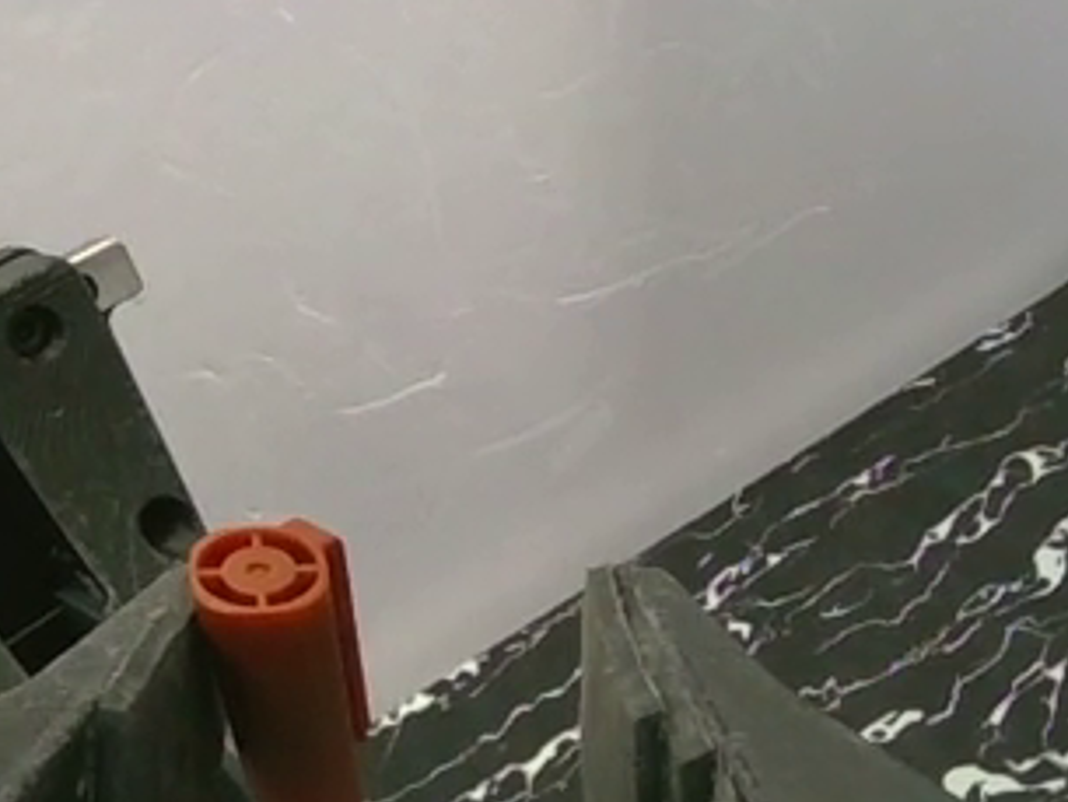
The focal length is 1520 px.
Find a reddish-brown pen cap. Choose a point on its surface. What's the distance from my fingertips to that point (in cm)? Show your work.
Where the fingertips would meet: at (404, 593), depth ≈ 14.9 cm
Reddish-brown pen cap: at (264, 569), depth ≈ 13.1 cm
Ahead = object depth − fingertip depth = 13.1 − 14.9 = -1.8 cm
Right of the fingertips ≈ -1.1 cm
Down from the fingertips ≈ -0.4 cm
Straight-line distance = √(ahead² + right² + down²) = √((-1.8)² + (-1.1)² + (-0.4)²) = 2.1 cm
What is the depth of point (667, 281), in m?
0.828
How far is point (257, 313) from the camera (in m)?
0.753
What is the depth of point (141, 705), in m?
0.116
